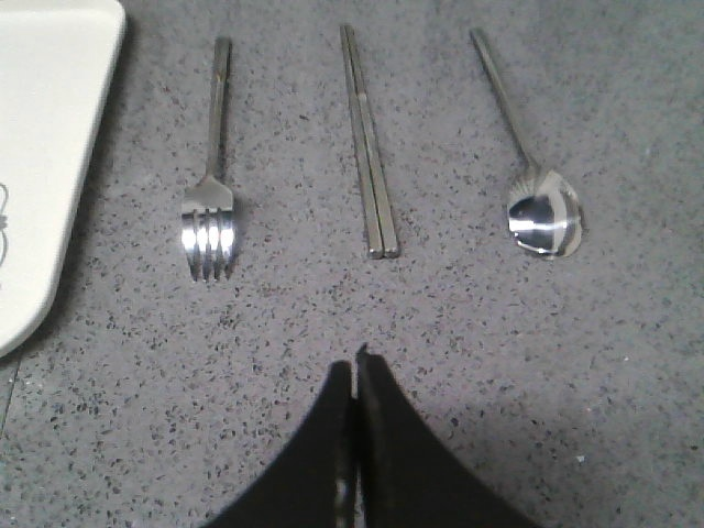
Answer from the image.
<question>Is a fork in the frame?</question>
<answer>Yes.</answer>
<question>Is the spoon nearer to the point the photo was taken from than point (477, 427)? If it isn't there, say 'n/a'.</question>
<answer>No.</answer>
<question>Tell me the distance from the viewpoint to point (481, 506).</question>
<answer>6.4 centimetres.</answer>
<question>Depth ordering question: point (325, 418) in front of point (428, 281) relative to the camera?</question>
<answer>Yes.</answer>
